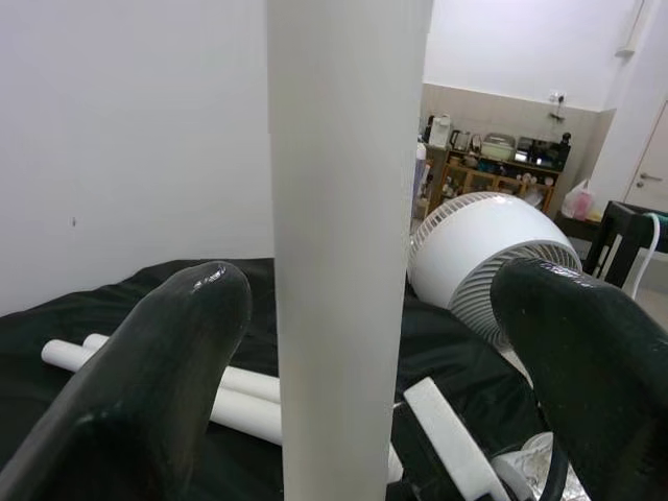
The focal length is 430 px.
For the spot at (282, 113) versus the white fan near (492, 252), closer to the camera is the spot at (282, 113).
The distance from the camera to the spot at (591, 285) is 7.7 centimetres.
The image puts the leg near (344, 252) at a depth of 8.9 centimetres.
The depth at the spot at (558, 403) is 7.8 centimetres.
The camera sees the spot at (320, 473) at a depth of 11.3 centimetres.
